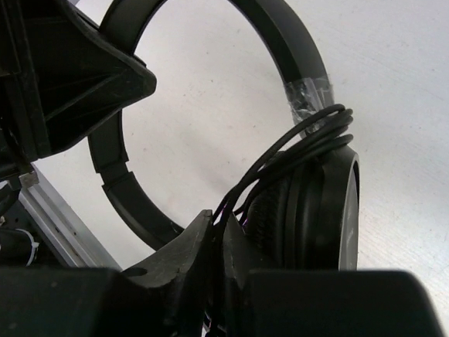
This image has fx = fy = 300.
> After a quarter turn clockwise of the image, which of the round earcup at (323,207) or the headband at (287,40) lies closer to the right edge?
The headband
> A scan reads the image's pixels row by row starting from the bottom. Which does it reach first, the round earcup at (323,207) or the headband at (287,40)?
The round earcup
